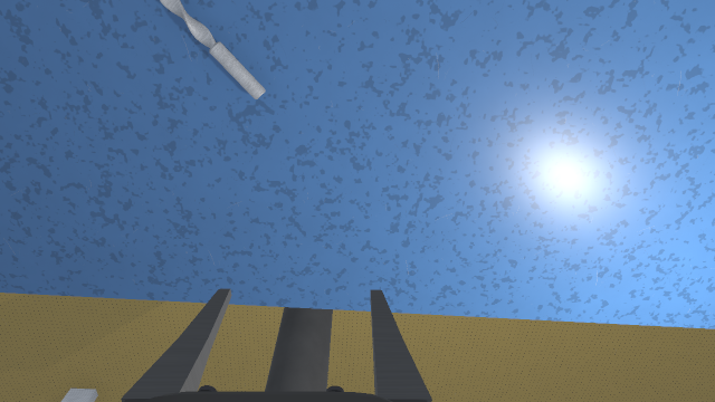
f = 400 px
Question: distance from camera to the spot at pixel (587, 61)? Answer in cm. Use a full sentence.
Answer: The spot at pixel (587, 61) is at a depth of 34.9 centimetres.

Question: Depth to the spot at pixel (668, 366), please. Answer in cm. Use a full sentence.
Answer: In this image, the depth of the spot at pixel (668, 366) is roughly 150.1 centimetres.

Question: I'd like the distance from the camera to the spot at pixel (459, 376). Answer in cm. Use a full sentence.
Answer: The distance between the lens and the spot at pixel (459, 376) is 152.4 centimetres.

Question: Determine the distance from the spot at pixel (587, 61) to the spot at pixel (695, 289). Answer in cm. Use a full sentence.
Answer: Between the spot at pixel (587, 61) and the spot at pixel (695, 289), the distance is 31.6 centimetres.

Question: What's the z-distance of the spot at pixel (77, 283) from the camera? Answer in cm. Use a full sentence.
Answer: The picture puts the spot at pixel (77, 283) at a depth of 45.8 centimetres.

